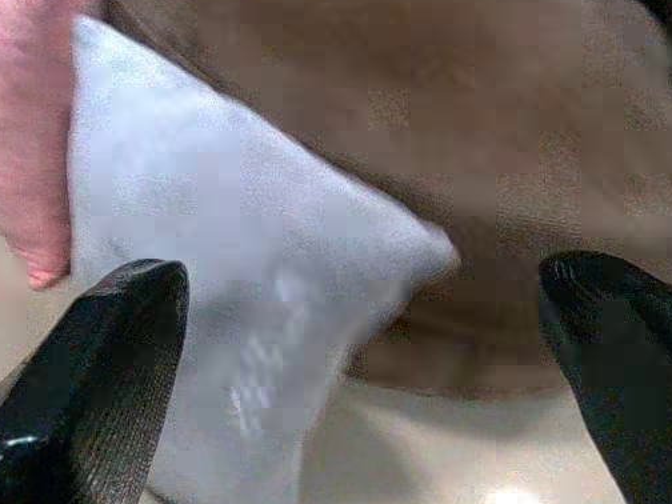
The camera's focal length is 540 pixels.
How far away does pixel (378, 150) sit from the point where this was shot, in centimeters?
about 35.9 centimeters

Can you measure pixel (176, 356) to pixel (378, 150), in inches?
about 10.9 inches

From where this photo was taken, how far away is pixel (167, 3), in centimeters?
about 43.1 centimeters

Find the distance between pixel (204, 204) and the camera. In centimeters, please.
about 28.6 centimeters

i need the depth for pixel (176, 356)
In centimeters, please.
about 10.2 centimeters

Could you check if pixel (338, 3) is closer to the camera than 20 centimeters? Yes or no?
no

